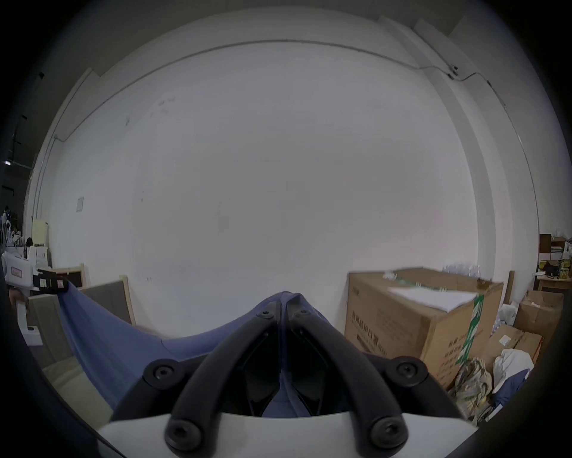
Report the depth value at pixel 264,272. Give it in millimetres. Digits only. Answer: 875
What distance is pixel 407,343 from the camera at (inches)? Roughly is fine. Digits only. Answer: 13
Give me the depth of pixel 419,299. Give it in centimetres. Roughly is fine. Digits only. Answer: 38
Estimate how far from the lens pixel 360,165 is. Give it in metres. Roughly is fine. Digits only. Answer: 0.90
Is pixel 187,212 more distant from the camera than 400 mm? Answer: Yes.
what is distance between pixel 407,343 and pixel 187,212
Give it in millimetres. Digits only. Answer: 1163
